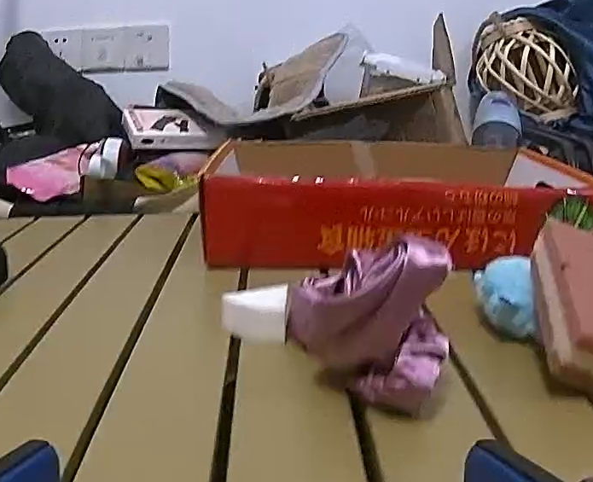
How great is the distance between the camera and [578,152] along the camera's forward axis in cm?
71.6

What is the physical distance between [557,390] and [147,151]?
66.5cm

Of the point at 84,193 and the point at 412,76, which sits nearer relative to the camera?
the point at 84,193

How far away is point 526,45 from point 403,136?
401 mm

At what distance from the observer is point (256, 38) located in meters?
1.196

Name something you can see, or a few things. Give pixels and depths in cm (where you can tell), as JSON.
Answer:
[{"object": "crumpled purple cloth", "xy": [375, 316], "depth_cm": 26.7}, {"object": "white block", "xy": [256, 316], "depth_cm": 36.0}, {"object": "slatted tan table", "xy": [115, 401], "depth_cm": 28.9}, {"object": "red cardboard box", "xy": [405, 222]}]

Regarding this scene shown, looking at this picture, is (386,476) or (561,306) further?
(561,306)

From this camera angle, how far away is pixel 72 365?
32.3 centimetres

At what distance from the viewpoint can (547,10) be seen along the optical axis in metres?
1.084

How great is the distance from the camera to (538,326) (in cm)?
34.5

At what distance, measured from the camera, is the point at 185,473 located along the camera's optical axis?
0.775ft

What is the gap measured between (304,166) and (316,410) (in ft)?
1.452

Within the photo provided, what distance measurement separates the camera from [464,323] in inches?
15.28

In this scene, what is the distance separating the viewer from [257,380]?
31.5 centimetres

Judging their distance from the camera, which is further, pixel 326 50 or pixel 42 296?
pixel 326 50

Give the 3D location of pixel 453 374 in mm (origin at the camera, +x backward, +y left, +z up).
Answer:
(-322, -83, -69)

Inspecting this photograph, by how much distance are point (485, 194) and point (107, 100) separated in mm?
833

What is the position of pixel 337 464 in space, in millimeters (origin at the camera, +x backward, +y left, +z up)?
(-244, -17, -89)
